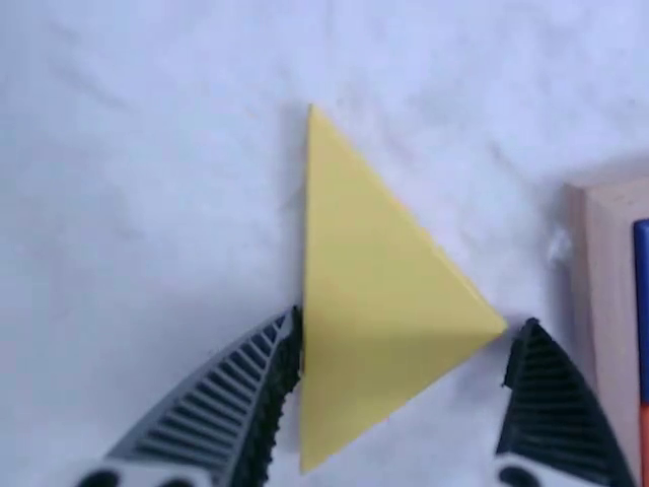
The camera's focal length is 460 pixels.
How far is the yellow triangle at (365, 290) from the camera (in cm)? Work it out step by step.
Real size ≈ 4.2 cm
Endpoints: (304, 289), (477, 294)
Size in the image = sqrt((477 - 304)^2 + (294 - 289)^2) = 173 px
Depth = focal length * real size / size in the image = 460 * 4.2 / 173 = 11.2 cm
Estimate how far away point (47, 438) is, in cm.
12.9
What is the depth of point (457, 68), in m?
0.098
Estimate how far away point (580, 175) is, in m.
0.105
